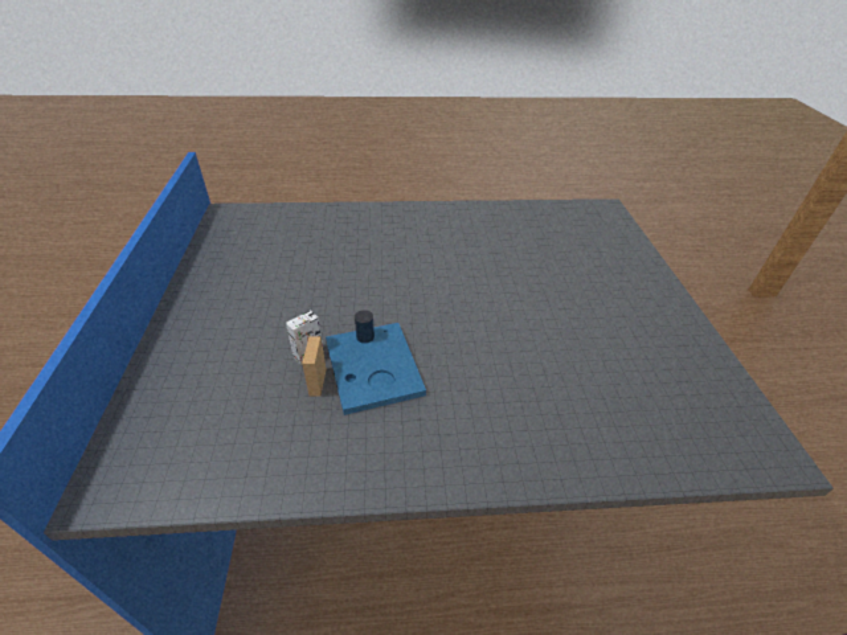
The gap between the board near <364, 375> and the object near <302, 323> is 0.010 meters.
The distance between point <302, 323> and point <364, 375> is 0.162 meters.
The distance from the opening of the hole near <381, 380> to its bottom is 0.009 meters.
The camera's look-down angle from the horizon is 43 deg.
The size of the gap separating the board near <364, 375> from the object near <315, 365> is 0.013 meters.
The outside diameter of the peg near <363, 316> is 0.040 meters.
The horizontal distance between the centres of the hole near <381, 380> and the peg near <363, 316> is 0.129 meters.
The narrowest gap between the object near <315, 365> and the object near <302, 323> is 0.028 meters.
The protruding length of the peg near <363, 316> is 0.061 meters.
